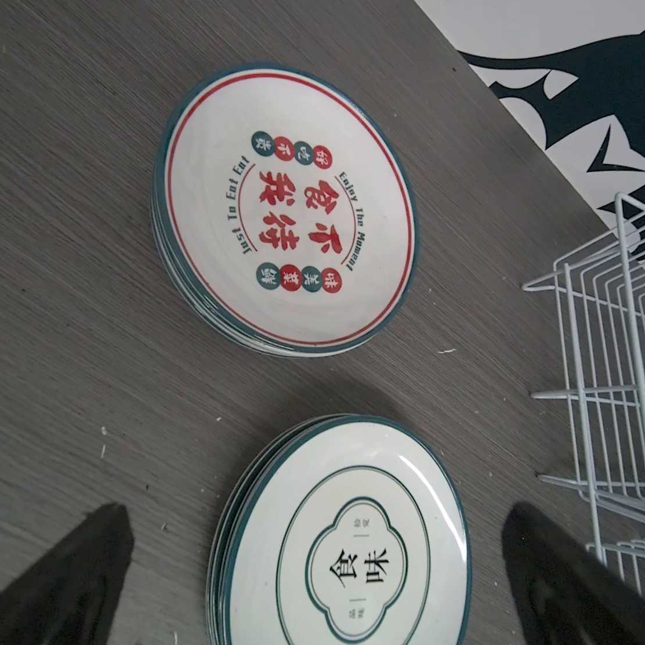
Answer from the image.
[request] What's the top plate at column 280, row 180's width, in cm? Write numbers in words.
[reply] Nineteen centimetres
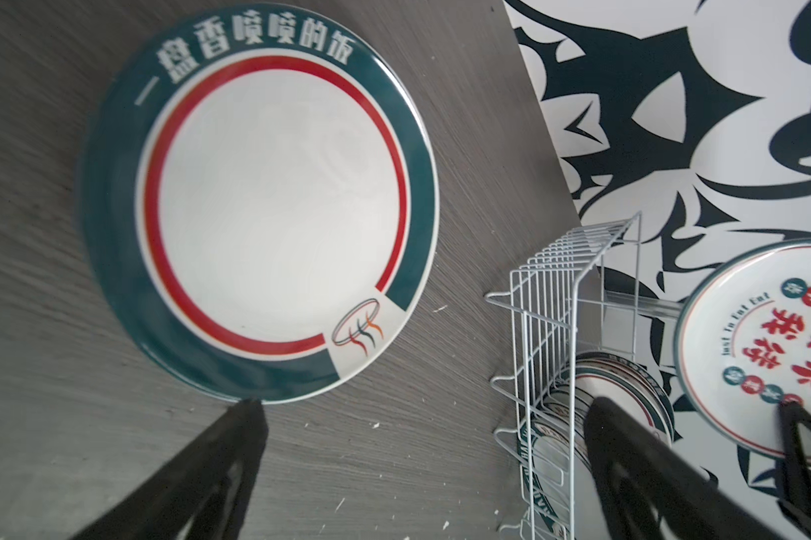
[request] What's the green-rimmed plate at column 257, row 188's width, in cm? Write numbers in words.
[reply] Nineteen centimetres
